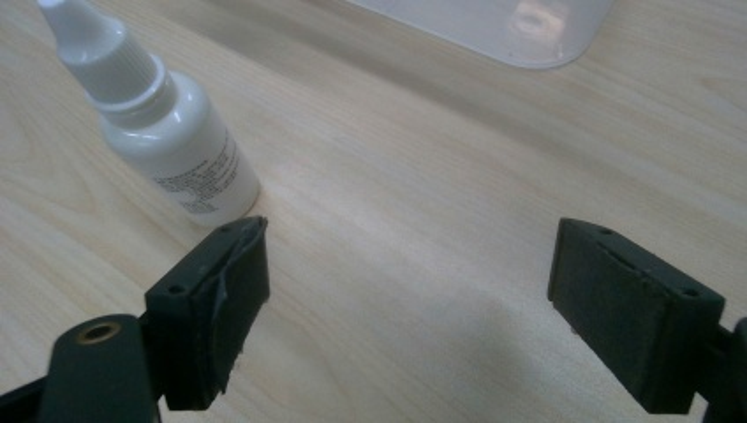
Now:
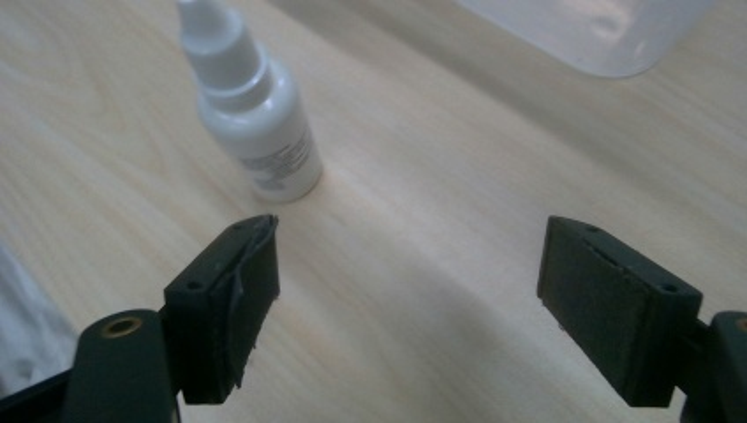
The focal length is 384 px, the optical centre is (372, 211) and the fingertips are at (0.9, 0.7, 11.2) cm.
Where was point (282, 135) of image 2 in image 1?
[197, 149]
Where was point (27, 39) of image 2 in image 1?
out of view
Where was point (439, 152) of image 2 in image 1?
[379, 158]
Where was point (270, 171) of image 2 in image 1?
[193, 191]
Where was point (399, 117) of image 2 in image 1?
[336, 129]
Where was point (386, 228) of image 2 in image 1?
[329, 241]
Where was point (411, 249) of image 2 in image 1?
[357, 259]
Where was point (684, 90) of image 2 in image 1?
[614, 73]
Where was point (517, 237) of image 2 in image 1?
[466, 234]
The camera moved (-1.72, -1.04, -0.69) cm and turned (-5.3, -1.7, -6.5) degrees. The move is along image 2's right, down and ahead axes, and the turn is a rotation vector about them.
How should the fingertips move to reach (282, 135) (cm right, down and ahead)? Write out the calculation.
Same point in image 1: (197, 149)
Lens distortion: small
Corrected for the turn = (197, 149) rotated by (5.3, 1.7, 6.5) degrees = (217, 94)
Shift in x = 217 − 282 = -65 px
Pixels from centre = 217 − 372 = -155 px
Depth = (focal length × move right − pixels from centre × move ahead) / shift = (384 × (-1.72) − (-155) × (-0.69)) / (-65) = (-660.48 − 106.95) / (-65) = -767.43 / (-65) = 11.8 cm
Right of the camera = (x − centre x) × depth / focal length = (282 − 372) × 11.8 / 384 = -2.8 cm
Down from the camera = (y − centre y) × depth / focal length = (135 − 211) × 11.8 / 384 = -2.3 cm
Offset = (right, down, depth) − fingertips = (-2.8, -2.3, 11.8) − (0.9, 0.7, 11.2) = (-3.7, -3.0, 0.6) cm
Would closing now pinch that exact spot? no
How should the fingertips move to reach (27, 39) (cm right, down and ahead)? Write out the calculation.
Same point in image 1: out of view, so can't triangulate
Estimated depth ≈ 19.4 cm
Right of the camera ≈ -17.6 cm
Down from the camera ≈ -8.7 cm
Offset = (right, down, depth) − fingertips = (-17.6, -8.7, 19.4) − (0.9, 0.7, 11.2) = (-18.5, -9.4, 8.2) cm
Would closing now pinch that exact spot? no
